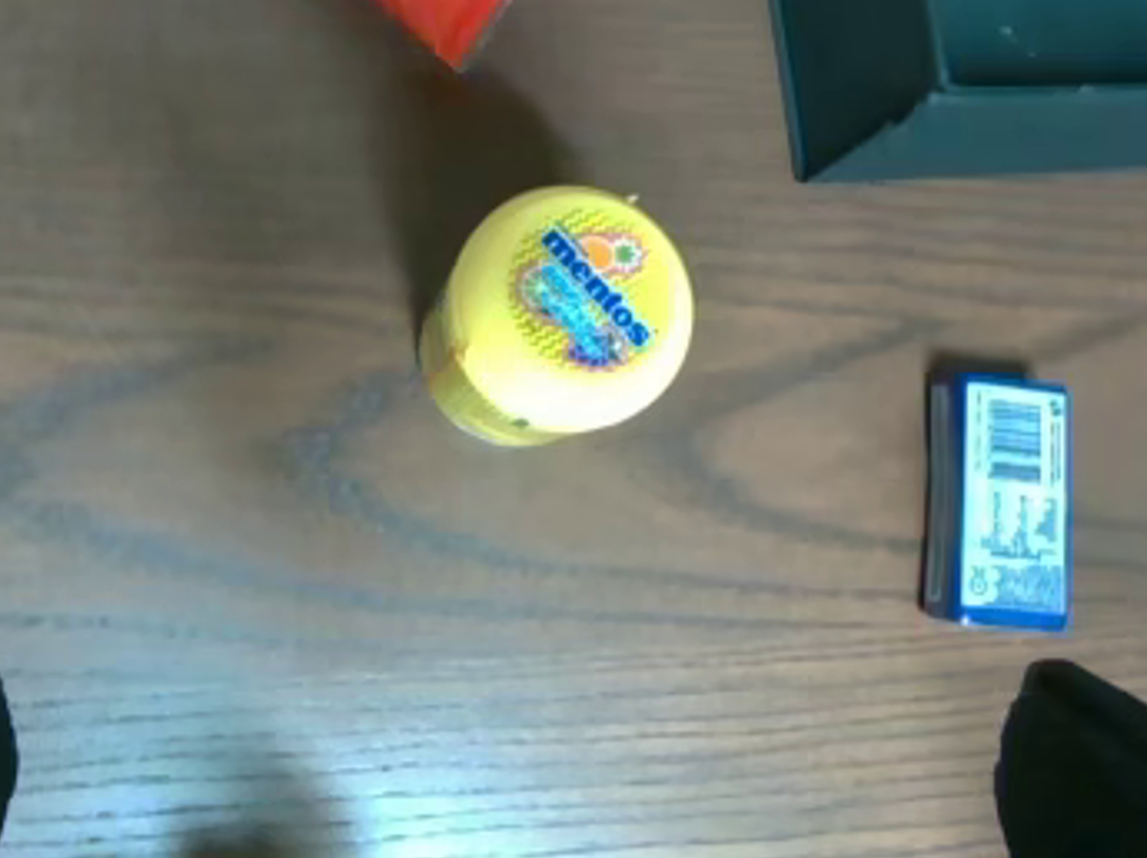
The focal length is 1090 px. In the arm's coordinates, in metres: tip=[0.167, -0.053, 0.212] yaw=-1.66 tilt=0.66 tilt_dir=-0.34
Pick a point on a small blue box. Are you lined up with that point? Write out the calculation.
Small blue box: pixel (1002, 417)
Where the gripper would land if it went straight down: (346, 587)
Offset right in the image ≈ 0.197 m
Offset up in the image ≈ 0.052 m
Image right, in the arm's axes = (cos(yaw), sin(yaw)) = (cos(-1.66), sin(-1.66)) = (-0.089, -0.996)
Image up, in the arm's axes = (-sin(yaw), cos(yaw)) = (0.996, -0.089)
Move = offset right × image right + offset up × image up = 0.197 × (-0.089, -0.996) + 0.052 × (0.996, -0.089) = (0.034, -0.201) m
New position = tip + move = (0.167, -0.053) + (0.034, -0.201) = (0.201, -0.254) m
Distance to move = √(0.034² + (-0.201)²) = 0.204 m
Lined up (within 0.02 m)? 0.204 ≥ 0.02, so no
